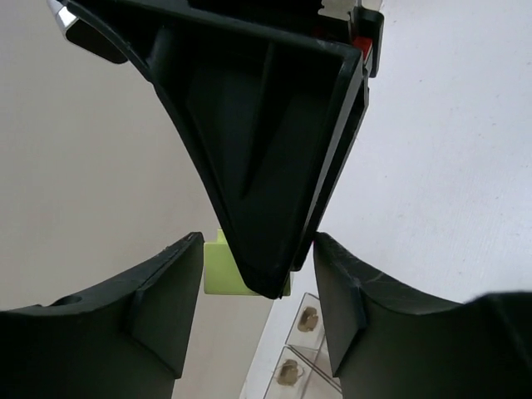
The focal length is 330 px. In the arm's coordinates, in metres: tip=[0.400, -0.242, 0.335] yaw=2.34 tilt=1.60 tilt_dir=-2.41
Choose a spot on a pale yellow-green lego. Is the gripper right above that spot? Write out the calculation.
Pale yellow-green lego: pixel (222, 280)
Where the gripper would land: (531, 360)
Error right in the picture ≈ 0.007 m (measured parallel to the ground, though from here the point appears left of the landing spot)
Error up in the picture ≈ -0.030 m (measured parallel to the ground, though from here the point appears above the landing spot)
Picture right, in the arm's axes = (cos(yaw), sin(yaw)) = (cos(2.34), sin(2.34)) = (-0.696, 0.718)
Picture up, in the arm's axes = (-sin(yaw), cos(yaw)) = (-0.718, -0.696)
Move = error right × picture right + error up × picture up = 0.007 × (-0.696, 0.718) + (-0.030) × (-0.718, -0.696) = (0.017, 0.026) m
New position = tip + move = (0.400, -0.242) + (0.017, 0.026) = (0.417, -0.216) m
Distance to move = √(0.017² + 0.026²) = 0.031 m
Lined up (within 0.02 m)? 0.031 ≥ 0.02, so no
